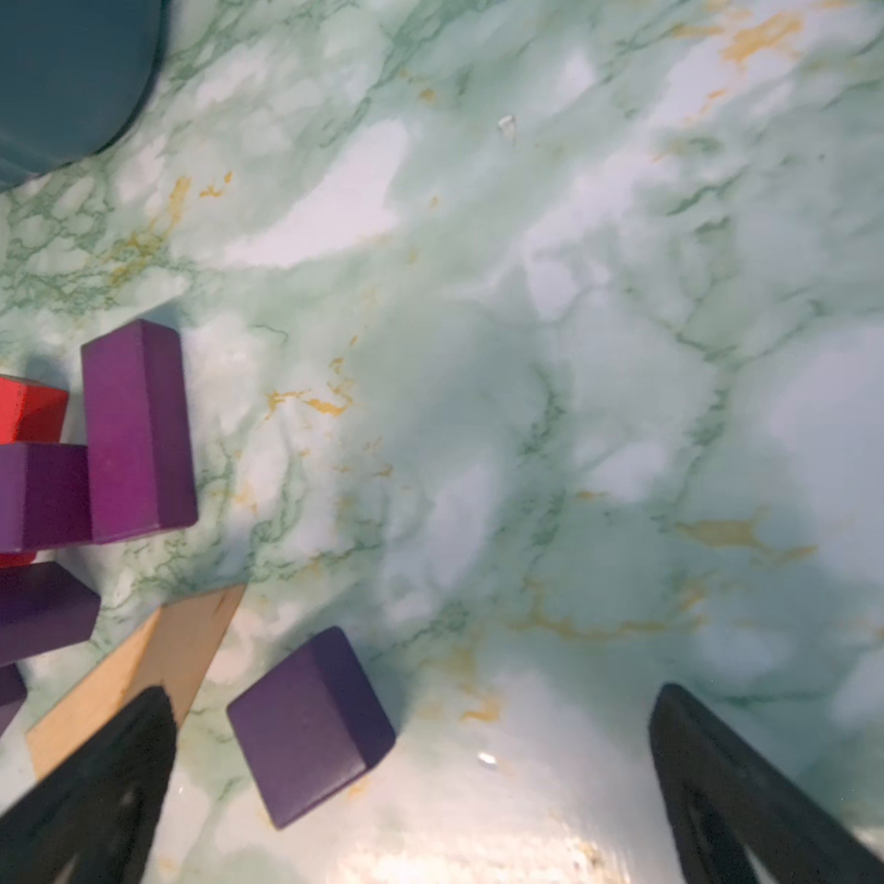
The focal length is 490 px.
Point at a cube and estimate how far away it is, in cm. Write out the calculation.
Position in the image: (311, 724)
Opposite edges: (248, 766), (370, 684)
Size in the image = √((370 − 248)² + (766 − 684)²) = 147 px
Actual size ≈ 3.4 cm
Distance from the camera = focal length × actual size / size in the image = 490 × 3.4 / 147 = 11.3 cm
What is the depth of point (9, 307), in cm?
19.7
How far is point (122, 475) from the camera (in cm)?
14.3
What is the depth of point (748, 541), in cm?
9.7
